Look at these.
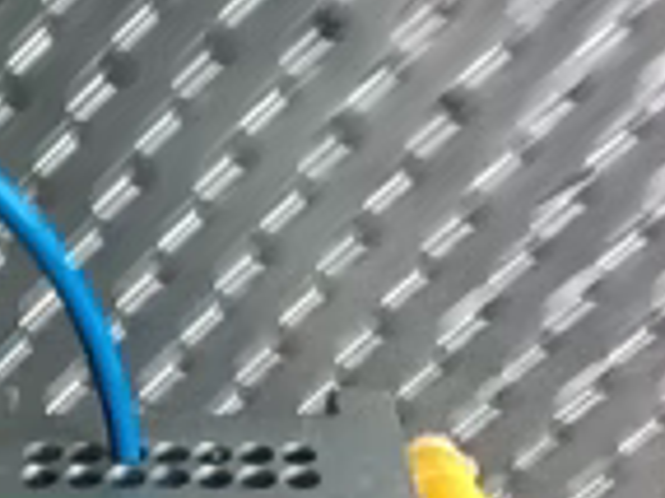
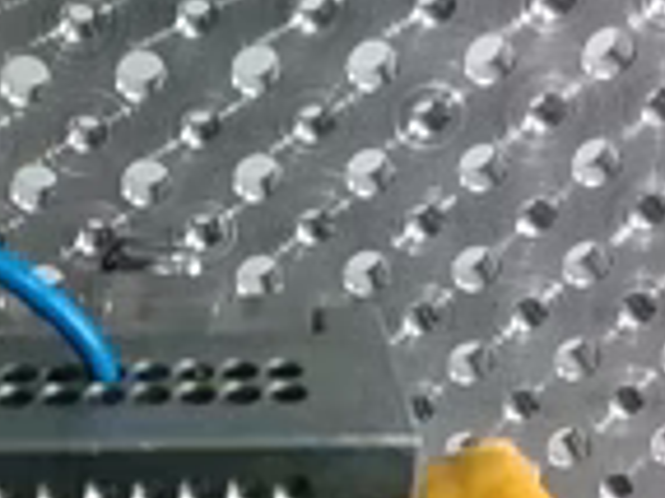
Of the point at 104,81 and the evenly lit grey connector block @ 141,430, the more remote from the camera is the point at 104,81.
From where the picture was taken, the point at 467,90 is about 9.8 in away.
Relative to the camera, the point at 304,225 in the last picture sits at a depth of 10.0 in.
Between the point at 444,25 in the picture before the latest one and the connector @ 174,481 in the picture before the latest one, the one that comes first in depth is the connector @ 174,481 in the picture before the latest one.
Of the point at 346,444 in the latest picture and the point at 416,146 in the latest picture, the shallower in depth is the point at 346,444 in the latest picture.
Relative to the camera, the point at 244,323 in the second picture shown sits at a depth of 5.0 in.
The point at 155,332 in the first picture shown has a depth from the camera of 10.9 in.
